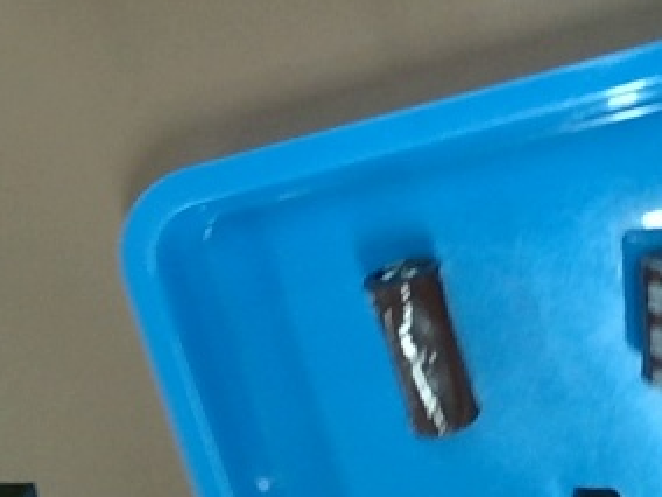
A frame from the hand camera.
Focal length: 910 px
Find the depth of the spot at pixel column 269, row 12. Report lengths in mm.
Answer:
334 mm
Depth reading at the spot at pixel column 178, row 17? Report lengths in mm.
Answer:
340 mm
Let me check the distance from the spot at pixel column 26, row 290 to the spot at pixel column 250, row 120. Report lengths in mm.
Answer:
123 mm
What's the z-distance of the spot at pixel column 26, row 290 from the camera? Report lengths in mm.
Answer:
383 mm
Range to the spot at pixel column 250, row 120? Report lengths in mm.
Answer:
346 mm
